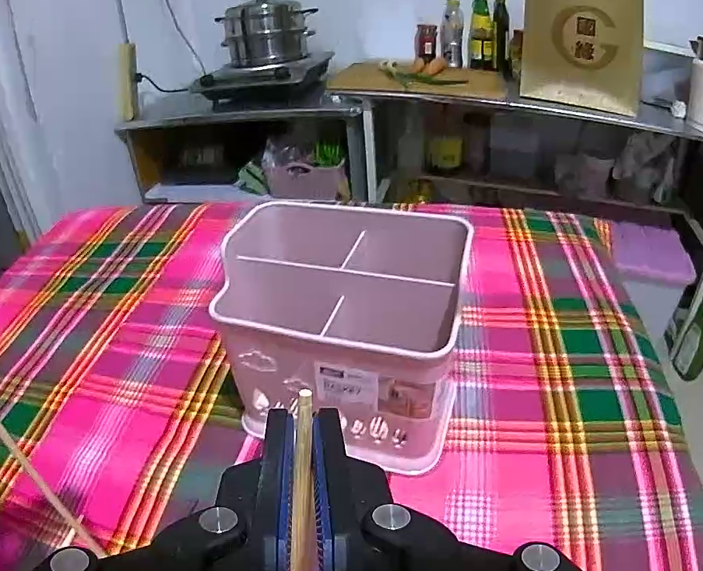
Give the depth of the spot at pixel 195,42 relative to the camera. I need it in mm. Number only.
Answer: 1520
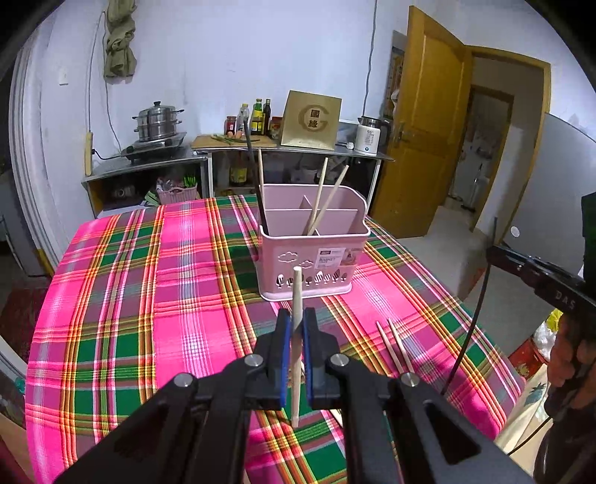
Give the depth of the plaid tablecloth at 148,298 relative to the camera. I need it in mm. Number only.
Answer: 293
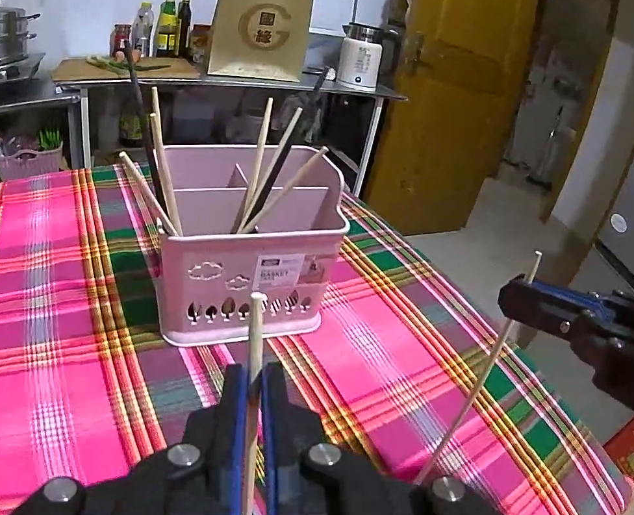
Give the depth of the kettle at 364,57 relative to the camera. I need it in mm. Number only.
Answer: 1234
